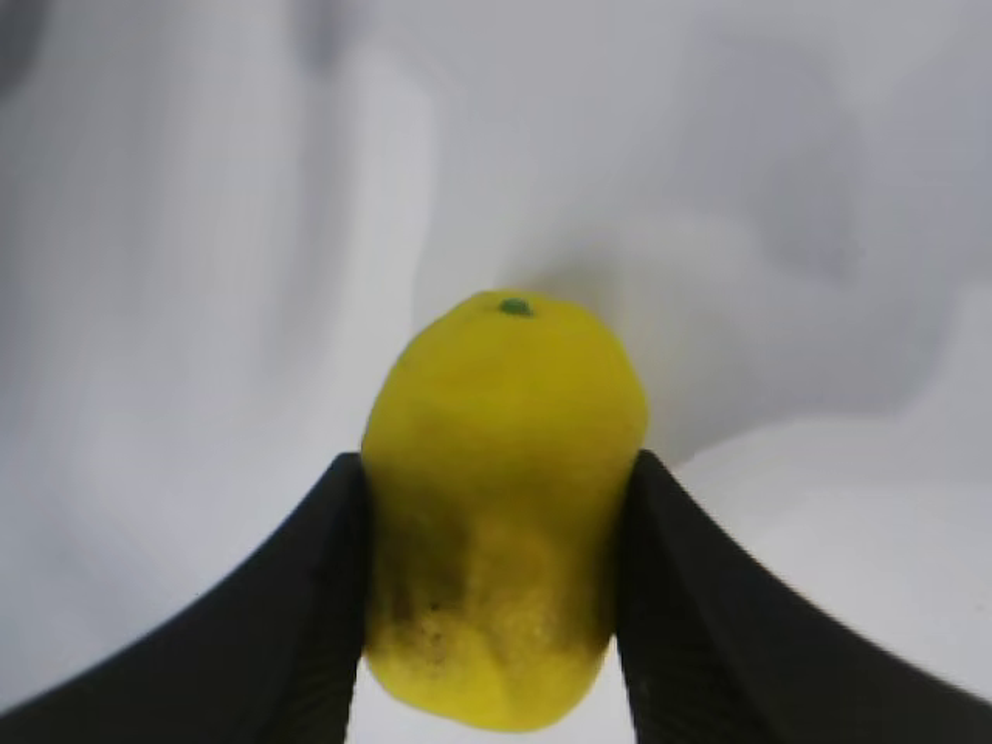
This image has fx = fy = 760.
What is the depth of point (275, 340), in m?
0.158
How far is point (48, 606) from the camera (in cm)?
20.4
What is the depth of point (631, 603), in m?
0.102
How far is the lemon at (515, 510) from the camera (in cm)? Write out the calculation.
Actual span ≈ 3.4 cm
Endpoints: (369, 487), (613, 527)
Span in pixels = √((613 - 369)² + (527 - 487)²) = 247 px
Distance = focal length × actual span / span in pixels = 760 × 3.4 / 247 = 10.5 cm
